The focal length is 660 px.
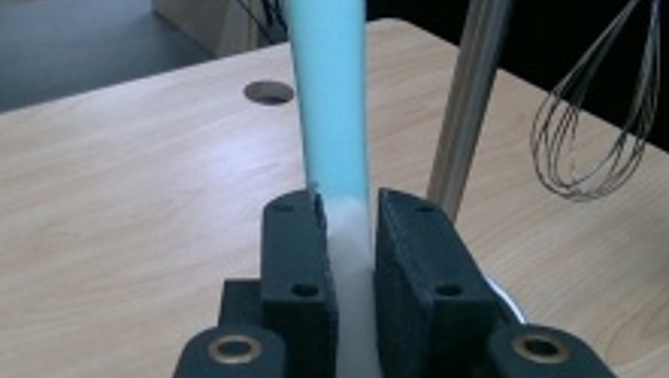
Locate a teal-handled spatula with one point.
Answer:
(328, 28)

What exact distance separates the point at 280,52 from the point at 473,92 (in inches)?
16.57

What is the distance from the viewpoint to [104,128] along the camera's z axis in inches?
21.47

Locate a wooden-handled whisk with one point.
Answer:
(597, 104)

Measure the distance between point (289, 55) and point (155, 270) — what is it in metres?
0.342

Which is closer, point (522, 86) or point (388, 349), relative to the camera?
point (388, 349)

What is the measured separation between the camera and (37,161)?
0.496 metres

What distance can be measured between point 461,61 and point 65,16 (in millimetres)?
2033

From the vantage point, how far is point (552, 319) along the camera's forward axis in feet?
1.398

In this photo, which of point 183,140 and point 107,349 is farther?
point 183,140

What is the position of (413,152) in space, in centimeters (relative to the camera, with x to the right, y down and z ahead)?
(6.5, -3.1, 56.5)

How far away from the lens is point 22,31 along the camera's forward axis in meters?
1.938

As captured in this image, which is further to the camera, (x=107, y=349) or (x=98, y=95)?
(x=98, y=95)

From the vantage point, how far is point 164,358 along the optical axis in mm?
363

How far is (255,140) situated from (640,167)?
13.01 inches

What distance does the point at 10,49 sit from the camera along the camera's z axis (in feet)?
6.025

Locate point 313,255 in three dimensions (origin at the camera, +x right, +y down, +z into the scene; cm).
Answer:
(-0.3, 0.9, 8.5)

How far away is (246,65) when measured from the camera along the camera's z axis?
2.187ft

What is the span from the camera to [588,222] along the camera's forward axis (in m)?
0.514
